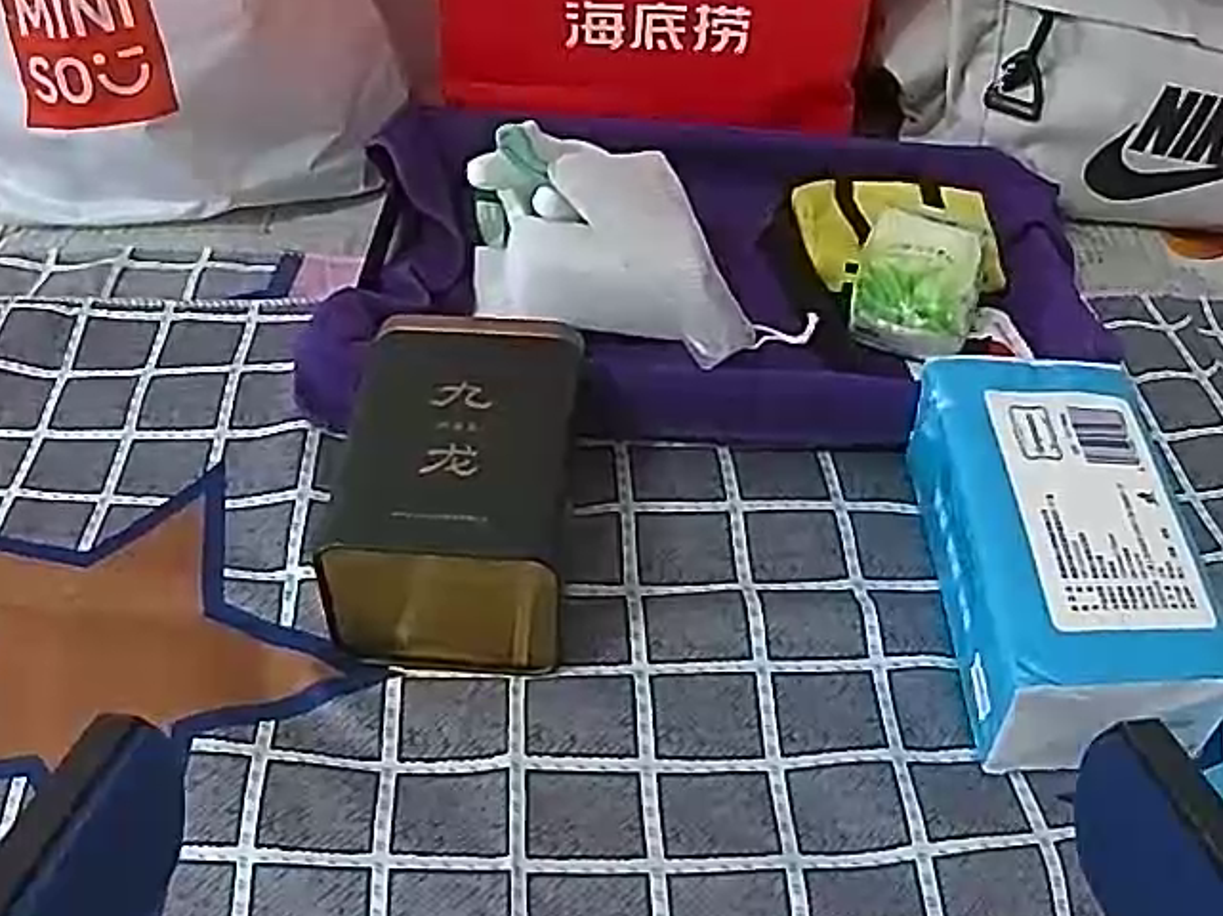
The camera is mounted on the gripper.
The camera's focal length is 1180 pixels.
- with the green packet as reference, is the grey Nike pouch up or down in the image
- Up
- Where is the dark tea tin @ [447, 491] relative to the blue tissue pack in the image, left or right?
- Left
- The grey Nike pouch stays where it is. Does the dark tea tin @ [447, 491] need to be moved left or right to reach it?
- Right
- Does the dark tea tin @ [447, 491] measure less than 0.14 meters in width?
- Yep
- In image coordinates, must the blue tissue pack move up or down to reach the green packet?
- Up
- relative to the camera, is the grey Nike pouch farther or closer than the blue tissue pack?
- Farther
